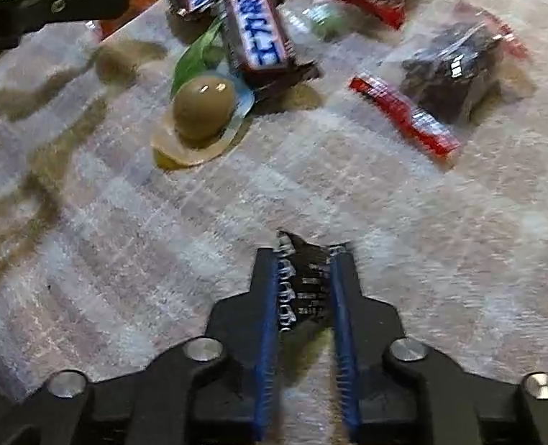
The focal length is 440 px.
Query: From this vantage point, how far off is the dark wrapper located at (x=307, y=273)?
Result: approximately 12.8 centimeters
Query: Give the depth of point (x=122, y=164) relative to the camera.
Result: approximately 18.0 centimeters
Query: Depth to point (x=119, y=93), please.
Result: approximately 20.0 centimeters
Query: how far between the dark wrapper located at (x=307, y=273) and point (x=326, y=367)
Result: approximately 3.2 centimeters
